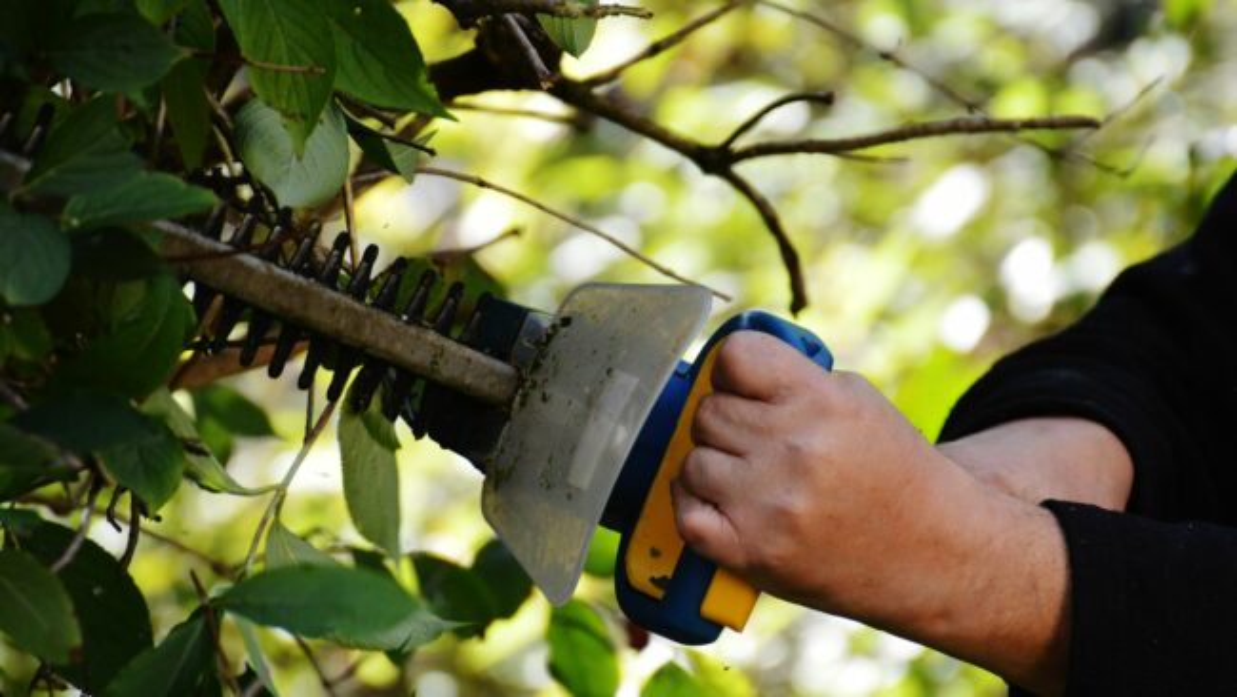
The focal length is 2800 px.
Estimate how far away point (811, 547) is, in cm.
143.3
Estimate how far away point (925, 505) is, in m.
1.470
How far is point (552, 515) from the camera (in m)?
1.443
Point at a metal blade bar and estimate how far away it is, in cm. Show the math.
Location: (339, 317)
Endpoints: (153, 225), (514, 393)
Span in the image = √((514 − 153)² + (393 − 225)²) = 398 px
True span ≈ 19.8 cm
Depth = focal length × true span ÷ span in the image = 2800 × 19.8 ÷ 398 = 139.3 cm
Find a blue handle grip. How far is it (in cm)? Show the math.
Location: (646, 471)
Endpoints: (638, 623), (741, 315)
Span in the image = √((741 − 638)² + (623 − 315)²) = 325 px
True span ≈ 17.2 cm
Depth = focal length × true span ÷ span in the image = 2800 × 17.2 ÷ 325 = 148.2 cm
